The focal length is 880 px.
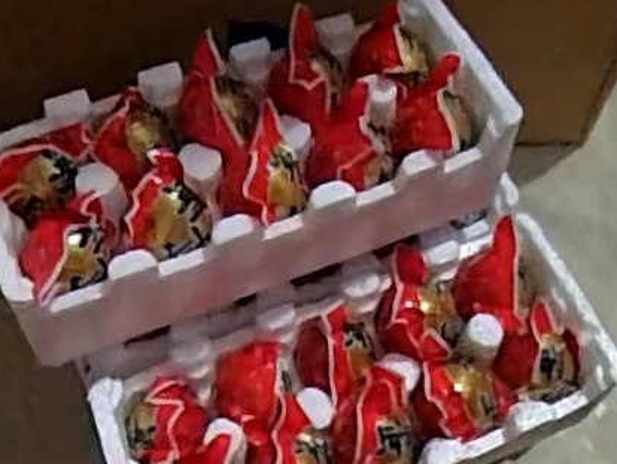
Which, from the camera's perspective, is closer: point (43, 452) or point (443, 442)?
point (443, 442)

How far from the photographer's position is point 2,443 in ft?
2.311

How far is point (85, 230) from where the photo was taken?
0.437 metres

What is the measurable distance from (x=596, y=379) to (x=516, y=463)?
149mm

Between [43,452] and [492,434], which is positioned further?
[43,452]

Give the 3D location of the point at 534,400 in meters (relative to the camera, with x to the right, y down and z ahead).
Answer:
(0.128, 0.096, 0.503)

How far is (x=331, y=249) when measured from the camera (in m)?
0.499

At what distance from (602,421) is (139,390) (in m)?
0.356

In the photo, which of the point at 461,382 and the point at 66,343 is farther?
the point at 461,382

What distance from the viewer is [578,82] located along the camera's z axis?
2.297 feet

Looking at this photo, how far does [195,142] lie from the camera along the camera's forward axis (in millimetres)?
493

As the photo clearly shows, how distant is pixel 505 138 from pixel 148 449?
0.261 metres

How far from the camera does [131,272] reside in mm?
435

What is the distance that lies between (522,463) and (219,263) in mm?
306

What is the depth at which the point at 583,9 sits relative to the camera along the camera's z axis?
25.42 inches

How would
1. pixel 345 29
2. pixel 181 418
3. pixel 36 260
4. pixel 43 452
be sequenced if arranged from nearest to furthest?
pixel 36 260 → pixel 181 418 → pixel 345 29 → pixel 43 452

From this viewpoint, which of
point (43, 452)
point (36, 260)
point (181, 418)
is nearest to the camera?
point (36, 260)

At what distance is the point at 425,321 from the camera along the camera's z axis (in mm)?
513

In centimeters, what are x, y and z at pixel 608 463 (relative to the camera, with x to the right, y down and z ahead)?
(21.7, 16.8, 64.0)

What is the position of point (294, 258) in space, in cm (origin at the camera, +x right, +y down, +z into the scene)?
(-0.8, 1.5, 49.0)

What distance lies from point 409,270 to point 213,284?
0.443 ft

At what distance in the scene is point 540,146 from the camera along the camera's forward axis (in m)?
0.765

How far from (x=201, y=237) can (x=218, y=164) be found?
0.163 ft
